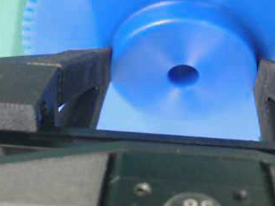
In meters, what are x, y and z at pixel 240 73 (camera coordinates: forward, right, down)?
(0.180, 0.034, -0.010)

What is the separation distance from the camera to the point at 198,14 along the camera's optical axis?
0.173 m

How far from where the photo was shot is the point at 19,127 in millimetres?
120

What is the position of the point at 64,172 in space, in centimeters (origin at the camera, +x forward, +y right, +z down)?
(9.4, -1.2, 1.2)

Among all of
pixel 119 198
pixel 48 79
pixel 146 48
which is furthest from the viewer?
pixel 146 48

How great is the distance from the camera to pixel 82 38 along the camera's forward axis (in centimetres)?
18.5

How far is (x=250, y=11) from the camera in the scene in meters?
0.176

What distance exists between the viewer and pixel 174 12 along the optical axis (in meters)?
0.174

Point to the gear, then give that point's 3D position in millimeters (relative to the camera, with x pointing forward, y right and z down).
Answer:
[183, 0], at (175, 15, -33)

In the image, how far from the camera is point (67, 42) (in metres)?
0.186

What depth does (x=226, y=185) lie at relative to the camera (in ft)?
0.291

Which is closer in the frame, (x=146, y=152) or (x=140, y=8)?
(x=146, y=152)

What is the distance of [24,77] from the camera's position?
128 millimetres

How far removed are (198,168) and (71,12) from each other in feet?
0.333

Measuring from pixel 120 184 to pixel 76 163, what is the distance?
0.011 metres

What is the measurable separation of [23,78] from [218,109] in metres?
0.081

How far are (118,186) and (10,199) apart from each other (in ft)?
0.055
